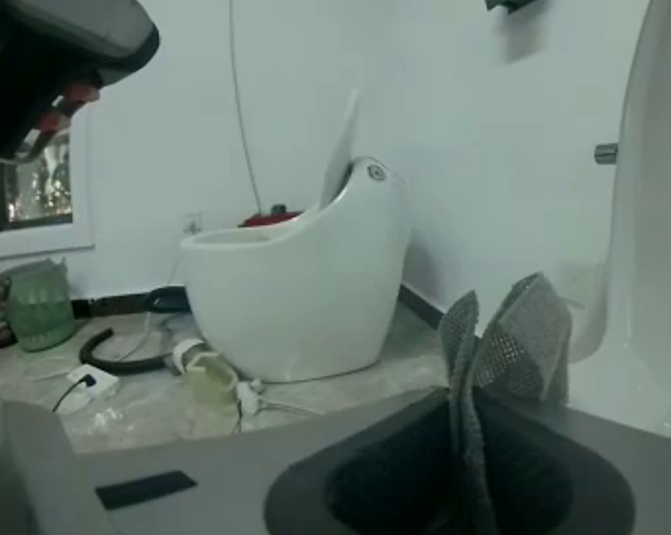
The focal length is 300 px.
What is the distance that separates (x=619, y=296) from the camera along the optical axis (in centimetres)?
11.9

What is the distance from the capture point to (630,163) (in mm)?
109

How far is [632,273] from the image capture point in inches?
4.37

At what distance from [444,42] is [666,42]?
1079mm

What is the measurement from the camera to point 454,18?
31.46 inches

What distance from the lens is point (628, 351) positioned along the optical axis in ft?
0.36

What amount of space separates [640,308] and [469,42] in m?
1.00

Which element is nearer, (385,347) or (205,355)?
(205,355)

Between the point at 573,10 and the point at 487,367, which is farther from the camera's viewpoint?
the point at 573,10

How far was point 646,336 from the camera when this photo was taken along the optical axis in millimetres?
102

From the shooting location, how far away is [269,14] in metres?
1.47

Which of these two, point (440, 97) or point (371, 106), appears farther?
point (371, 106)

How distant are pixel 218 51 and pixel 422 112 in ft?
4.03

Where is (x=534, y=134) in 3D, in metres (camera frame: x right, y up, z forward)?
(0.440, 0.316, 0.540)

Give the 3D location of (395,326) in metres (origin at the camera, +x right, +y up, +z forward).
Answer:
(0.241, -0.252, 1.252)

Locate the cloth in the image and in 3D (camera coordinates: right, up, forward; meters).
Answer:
[487, 387], at (0.049, -0.043, 0.091)

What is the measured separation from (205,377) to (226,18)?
1780mm

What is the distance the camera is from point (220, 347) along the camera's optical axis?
94.4 centimetres
